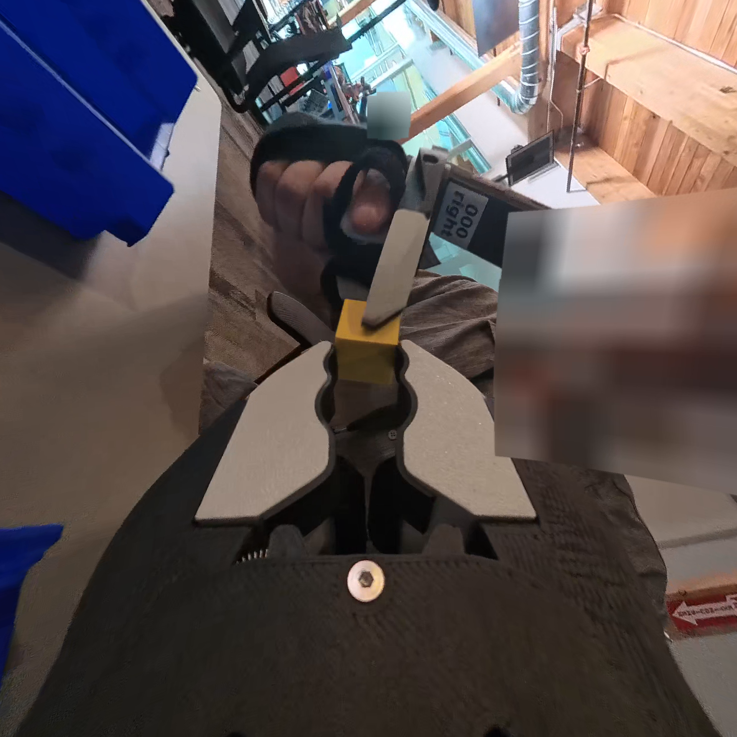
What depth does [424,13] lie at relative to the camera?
468.3 centimetres

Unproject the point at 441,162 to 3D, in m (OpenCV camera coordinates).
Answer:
(0.036, -0.101, 0.152)

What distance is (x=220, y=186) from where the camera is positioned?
1.941 m

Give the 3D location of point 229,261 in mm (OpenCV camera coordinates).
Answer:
(-774, -595, 1720)

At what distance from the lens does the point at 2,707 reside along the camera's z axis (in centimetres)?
13.7

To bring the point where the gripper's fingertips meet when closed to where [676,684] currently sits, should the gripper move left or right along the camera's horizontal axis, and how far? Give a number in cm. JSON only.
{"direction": "right", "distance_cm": 4.3}

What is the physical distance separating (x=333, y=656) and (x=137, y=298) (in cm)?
32.5

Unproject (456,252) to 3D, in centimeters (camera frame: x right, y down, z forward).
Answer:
(128.2, -169.5, 449.8)

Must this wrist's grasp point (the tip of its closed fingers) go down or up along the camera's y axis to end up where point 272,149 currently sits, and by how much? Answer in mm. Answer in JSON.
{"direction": "up", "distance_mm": 125}

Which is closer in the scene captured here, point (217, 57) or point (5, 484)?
point (5, 484)

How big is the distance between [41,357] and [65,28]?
31.0cm

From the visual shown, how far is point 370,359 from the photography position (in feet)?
0.420

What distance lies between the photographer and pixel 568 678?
0.040m

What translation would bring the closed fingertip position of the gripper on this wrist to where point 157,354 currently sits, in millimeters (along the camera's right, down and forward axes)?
(-185, -3, 129)

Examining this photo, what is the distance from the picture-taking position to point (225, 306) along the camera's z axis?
1.539 m

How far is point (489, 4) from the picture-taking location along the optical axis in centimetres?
313.6

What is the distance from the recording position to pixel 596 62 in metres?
2.861

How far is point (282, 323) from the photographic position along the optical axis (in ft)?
1.776

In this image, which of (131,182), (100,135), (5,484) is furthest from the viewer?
(131,182)

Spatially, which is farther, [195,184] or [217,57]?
[217,57]

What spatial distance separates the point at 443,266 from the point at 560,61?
2.384 m

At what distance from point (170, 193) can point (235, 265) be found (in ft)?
5.612

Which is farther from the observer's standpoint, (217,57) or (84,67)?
(217,57)

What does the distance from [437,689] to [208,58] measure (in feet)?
7.209

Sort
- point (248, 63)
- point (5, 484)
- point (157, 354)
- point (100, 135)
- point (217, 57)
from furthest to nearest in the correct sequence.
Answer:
1. point (248, 63)
2. point (217, 57)
3. point (157, 354)
4. point (100, 135)
5. point (5, 484)

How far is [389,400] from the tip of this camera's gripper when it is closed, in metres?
0.214

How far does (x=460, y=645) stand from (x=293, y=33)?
600.7 cm
